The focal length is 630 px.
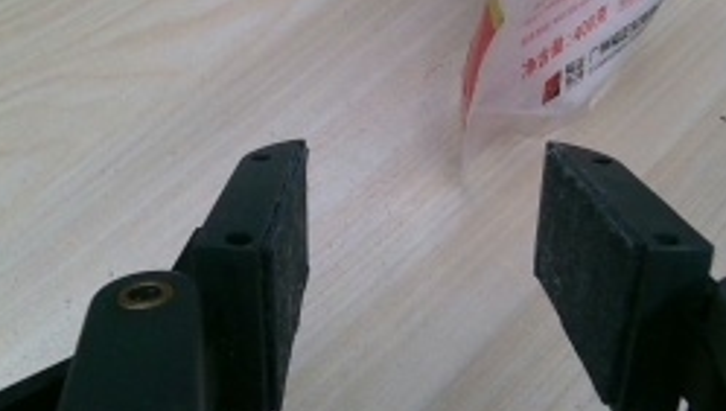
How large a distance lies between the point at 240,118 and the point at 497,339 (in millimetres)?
101

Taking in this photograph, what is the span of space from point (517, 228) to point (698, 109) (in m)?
0.083

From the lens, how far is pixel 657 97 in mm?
210

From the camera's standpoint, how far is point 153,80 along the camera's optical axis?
0.663ft

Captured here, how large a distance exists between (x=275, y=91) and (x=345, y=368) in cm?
9.1

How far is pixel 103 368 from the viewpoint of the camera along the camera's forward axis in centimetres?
6.3

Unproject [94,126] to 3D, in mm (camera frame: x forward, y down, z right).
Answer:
(192, -24, -81)

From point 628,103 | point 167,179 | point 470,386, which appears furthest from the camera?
point 628,103

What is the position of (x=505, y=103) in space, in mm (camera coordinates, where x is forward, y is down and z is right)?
(170, -28, 39)

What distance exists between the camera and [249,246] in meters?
0.079

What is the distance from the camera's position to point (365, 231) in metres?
0.179

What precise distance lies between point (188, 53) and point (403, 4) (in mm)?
77

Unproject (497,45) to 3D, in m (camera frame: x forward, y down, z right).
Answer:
(0.147, -0.038, 0.032)

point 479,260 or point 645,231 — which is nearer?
point 645,231

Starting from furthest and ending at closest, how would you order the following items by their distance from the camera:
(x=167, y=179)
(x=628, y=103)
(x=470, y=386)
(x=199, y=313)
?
(x=628, y=103), (x=167, y=179), (x=470, y=386), (x=199, y=313)

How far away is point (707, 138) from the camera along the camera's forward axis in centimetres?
20.3

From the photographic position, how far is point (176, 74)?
0.667 ft

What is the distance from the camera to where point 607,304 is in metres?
0.085

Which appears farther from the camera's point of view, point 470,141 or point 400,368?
point 470,141

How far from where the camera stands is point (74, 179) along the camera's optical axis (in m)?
0.183

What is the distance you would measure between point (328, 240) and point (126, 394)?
0.118 m

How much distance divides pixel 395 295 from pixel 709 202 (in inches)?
4.07

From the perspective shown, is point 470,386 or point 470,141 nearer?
point 470,386
